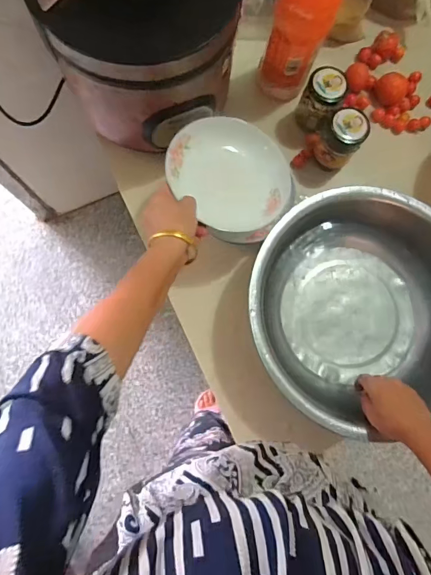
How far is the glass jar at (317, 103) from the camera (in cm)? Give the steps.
Endpoints: (336, 67), (307, 133)
True size ≈ 11.9 cm
Size in pixels = √((336 − 307)² + (133 − 67)²) = 72 px
Focal length ≈ 390 px
Depth = focal length × true size ÷ size in pixels = 390 × 11.9 ÷ 72 = 64.5 cm
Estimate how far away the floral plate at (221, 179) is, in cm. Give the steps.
Endpoints: (177, 133), (280, 218)
True size ≈ 18.5 cm
Size in pixels = √((280 − 177)² + (218 − 133)²) = 134 px
Depth = focal length × true size ÷ size in pixels = 390 × 18.5 ÷ 134 = 53.8 cm
